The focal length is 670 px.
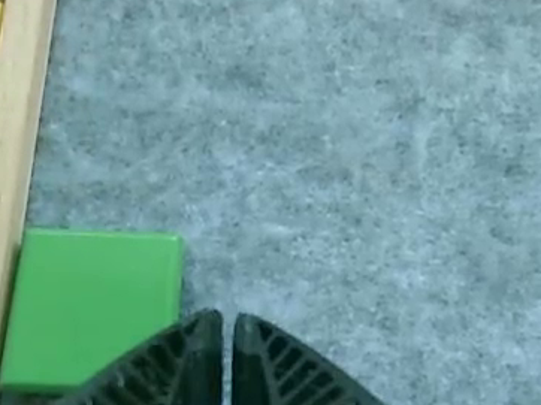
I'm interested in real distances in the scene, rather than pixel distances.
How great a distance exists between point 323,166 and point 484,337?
5.4 cm

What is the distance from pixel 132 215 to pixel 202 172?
0.020 meters

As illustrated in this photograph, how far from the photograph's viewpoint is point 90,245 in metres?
0.149

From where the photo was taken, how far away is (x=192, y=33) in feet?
0.573

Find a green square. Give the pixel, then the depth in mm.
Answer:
(91, 308), 144 mm

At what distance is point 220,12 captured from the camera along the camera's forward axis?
176 millimetres

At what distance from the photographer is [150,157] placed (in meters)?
0.164

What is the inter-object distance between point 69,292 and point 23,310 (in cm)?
1.0

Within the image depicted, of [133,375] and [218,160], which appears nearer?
[133,375]

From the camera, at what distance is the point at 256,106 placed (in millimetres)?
168

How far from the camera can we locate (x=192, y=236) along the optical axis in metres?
0.158

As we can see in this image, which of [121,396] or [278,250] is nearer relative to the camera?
[121,396]

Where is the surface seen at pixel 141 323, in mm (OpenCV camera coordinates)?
(-28, 26, 143)

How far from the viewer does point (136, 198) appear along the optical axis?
16.1 centimetres

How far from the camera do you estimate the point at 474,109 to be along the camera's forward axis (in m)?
0.168

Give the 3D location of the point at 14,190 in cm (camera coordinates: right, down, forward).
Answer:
(-5.8, -0.3, 15.3)

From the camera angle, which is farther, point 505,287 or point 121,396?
point 505,287
